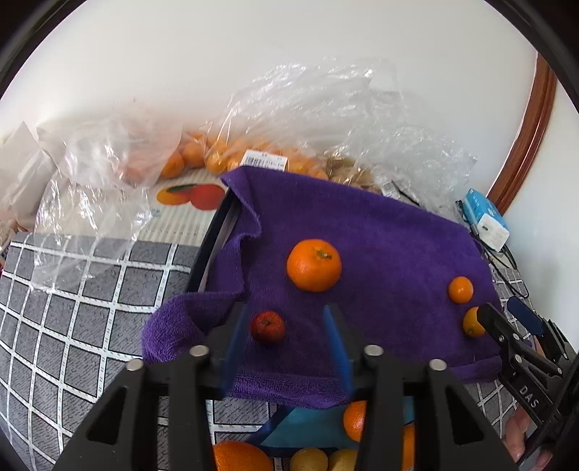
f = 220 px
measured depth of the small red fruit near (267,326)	0.135 m.
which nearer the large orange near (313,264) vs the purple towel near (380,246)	The large orange.
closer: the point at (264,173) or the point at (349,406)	The point at (349,406).
